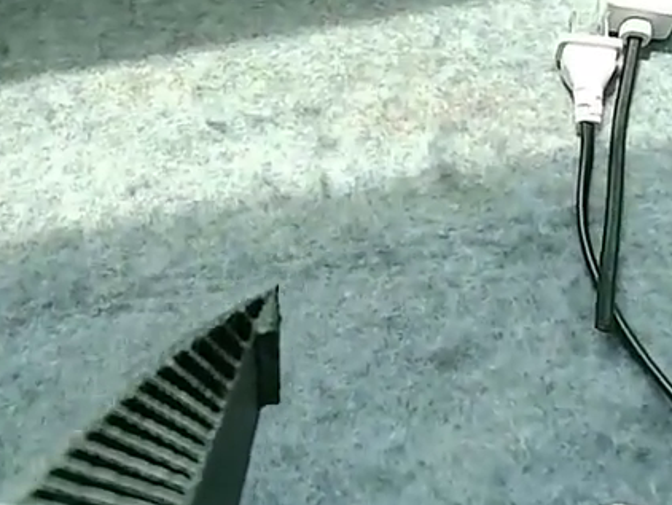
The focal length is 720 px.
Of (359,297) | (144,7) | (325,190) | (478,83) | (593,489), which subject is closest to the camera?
(593,489)

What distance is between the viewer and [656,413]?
0.706 ft

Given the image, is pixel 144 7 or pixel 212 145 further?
pixel 144 7

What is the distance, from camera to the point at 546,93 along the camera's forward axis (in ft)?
0.90

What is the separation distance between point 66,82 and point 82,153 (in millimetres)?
40

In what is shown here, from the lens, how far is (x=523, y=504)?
8.06 inches

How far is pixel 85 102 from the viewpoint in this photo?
0.928 feet

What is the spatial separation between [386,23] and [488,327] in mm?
140

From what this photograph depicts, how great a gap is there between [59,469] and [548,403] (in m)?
0.16

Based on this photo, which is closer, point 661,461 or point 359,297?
point 661,461

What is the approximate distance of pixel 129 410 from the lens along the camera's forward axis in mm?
97

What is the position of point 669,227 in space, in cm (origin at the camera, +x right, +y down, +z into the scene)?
(11.1, -0.9, 24.4)

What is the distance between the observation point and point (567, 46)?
275mm

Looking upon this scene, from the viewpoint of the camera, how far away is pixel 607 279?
230 mm

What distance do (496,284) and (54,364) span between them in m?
0.14

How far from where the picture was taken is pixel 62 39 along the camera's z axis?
0.30m

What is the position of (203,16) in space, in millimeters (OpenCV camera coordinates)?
(-58, -102, 305)
